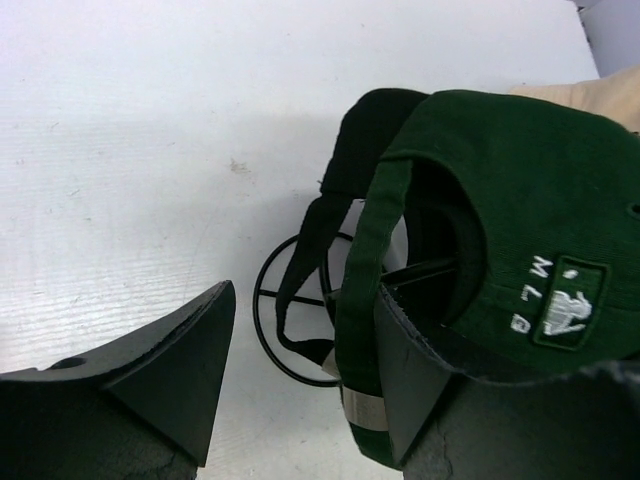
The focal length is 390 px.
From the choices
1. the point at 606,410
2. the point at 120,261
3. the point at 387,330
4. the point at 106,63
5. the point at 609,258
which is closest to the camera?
the point at 606,410

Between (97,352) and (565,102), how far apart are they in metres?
0.420

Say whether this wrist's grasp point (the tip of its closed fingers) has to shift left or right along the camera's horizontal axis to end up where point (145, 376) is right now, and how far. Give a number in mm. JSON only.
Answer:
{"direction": "left", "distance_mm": 28}

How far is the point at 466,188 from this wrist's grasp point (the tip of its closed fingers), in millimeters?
75

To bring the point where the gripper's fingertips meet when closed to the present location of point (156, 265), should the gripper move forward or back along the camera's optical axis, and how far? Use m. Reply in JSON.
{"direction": "forward", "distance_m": 0.168}

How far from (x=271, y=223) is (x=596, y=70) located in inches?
24.56

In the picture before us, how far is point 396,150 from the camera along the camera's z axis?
0.159 m

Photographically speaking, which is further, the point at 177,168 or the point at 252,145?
the point at 252,145

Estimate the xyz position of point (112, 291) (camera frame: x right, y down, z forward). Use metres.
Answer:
(-0.159, 0.036, 0.302)

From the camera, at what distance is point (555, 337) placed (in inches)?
5.62

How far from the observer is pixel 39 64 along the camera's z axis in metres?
0.315

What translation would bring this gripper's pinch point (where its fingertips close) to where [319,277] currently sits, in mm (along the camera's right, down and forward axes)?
(6, 14, 217)

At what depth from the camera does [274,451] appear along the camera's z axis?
32.3 cm

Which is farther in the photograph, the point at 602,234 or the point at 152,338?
the point at 602,234

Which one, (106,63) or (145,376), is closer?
(145,376)

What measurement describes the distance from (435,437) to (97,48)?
0.396 metres

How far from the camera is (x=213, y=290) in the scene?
0.132 m

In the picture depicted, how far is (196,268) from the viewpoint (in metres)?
0.329

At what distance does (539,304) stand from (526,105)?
83 mm

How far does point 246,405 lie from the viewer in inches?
12.67

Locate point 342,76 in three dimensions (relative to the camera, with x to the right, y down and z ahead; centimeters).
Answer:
(2.7, -18.4, 43.0)

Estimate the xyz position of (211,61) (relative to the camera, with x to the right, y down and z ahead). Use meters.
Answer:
(-0.102, -0.175, 0.374)

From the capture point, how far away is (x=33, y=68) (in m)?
0.313

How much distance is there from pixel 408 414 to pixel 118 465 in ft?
0.198

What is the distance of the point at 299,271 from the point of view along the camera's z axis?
19.0 cm

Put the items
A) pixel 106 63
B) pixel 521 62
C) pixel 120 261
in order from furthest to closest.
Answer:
pixel 521 62 > pixel 106 63 > pixel 120 261

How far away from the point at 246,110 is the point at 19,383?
14.37 inches
